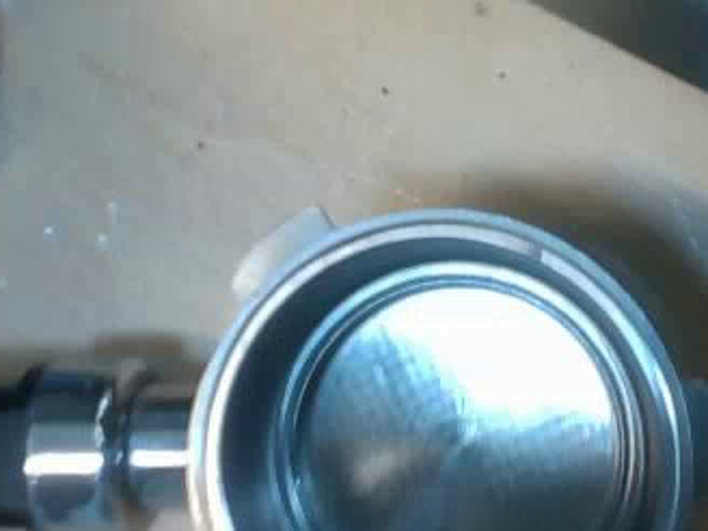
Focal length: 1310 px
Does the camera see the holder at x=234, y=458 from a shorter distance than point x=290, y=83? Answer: Yes.
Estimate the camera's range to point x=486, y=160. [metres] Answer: Around 0.191 m.
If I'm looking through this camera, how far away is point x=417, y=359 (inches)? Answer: Around 6.7 in.
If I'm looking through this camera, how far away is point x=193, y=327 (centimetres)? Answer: Around 20.5 cm.
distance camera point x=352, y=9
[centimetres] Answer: Around 19.7 cm.
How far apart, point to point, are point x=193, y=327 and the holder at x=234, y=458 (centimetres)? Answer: Around 4.8 cm.
